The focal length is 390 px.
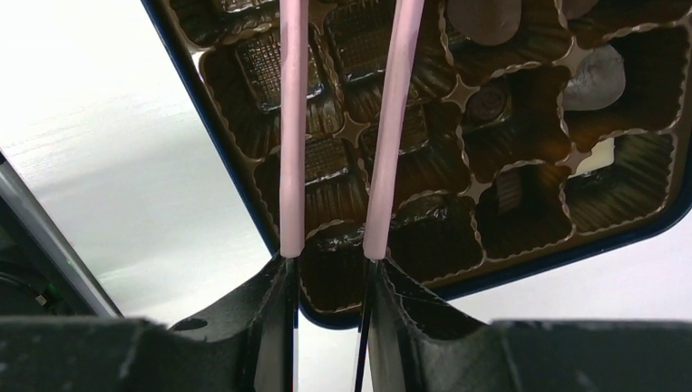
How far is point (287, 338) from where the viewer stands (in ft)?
0.377

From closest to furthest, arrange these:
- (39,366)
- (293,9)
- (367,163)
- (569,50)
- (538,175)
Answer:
(39,366), (293,9), (569,50), (367,163), (538,175)

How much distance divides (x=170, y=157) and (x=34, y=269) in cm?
10.4

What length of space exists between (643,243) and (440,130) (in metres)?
0.183

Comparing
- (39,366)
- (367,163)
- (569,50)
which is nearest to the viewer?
(39,366)

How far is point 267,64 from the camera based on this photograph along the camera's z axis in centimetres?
17.7

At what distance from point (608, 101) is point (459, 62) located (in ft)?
0.242

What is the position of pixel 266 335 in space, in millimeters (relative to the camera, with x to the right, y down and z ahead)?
(-17, 29, 81)

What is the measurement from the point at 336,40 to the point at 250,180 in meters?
0.075

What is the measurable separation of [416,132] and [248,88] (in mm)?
84

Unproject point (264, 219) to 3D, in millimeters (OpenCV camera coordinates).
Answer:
(-33, 9, 156)

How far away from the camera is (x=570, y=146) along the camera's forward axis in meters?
0.163

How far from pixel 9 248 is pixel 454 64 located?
0.241 meters

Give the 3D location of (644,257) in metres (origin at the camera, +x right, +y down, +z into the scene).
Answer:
(0.202, 0.041, 0.267)

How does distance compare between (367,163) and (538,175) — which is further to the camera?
(538,175)

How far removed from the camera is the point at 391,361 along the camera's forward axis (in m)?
0.085

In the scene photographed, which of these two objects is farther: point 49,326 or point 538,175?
point 538,175

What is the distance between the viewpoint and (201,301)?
0.244 m

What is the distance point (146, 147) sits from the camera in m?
0.194

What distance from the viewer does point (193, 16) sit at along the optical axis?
0.429ft

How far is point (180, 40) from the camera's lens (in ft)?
0.400

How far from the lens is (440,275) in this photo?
7.46 inches

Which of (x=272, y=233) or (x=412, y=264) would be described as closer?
(x=272, y=233)
